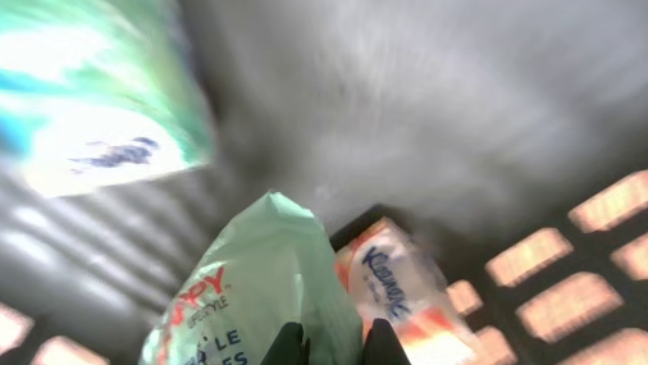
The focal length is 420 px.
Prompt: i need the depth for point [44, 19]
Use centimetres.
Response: Point [44, 19] lies at roughly 9.6 centimeters from the camera.

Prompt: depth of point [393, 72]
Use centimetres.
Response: The camera is separated from point [393, 72] by 14.2 centimeters.

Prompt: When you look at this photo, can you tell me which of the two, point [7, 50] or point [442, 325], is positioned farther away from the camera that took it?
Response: Of the two, point [7, 50] and point [442, 325], the farther is point [442, 325].

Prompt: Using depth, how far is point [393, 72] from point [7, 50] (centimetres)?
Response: The vector from point [393, 72] to point [7, 50] has a length of 10.9 centimeters.

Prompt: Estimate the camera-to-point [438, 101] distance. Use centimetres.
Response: Looking through the camera, point [438, 101] is about 14.9 centimeters away.

